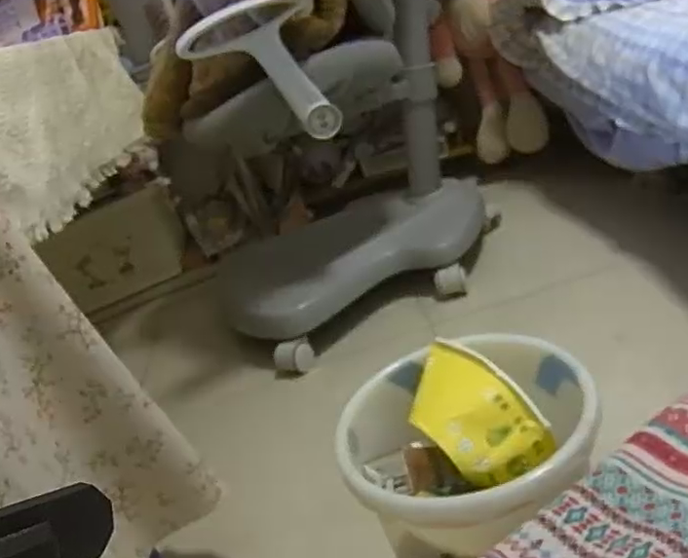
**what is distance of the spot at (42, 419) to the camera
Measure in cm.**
I'd estimate 61 cm.

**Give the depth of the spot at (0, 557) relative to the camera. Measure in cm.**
I'd say 10 cm.

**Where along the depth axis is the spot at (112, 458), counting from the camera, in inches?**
Looks like 28 in.

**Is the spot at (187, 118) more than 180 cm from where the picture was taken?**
no

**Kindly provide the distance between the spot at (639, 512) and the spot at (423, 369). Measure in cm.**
It comes to 24 cm.

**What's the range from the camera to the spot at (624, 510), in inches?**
It's roughly 12 in from the lens.

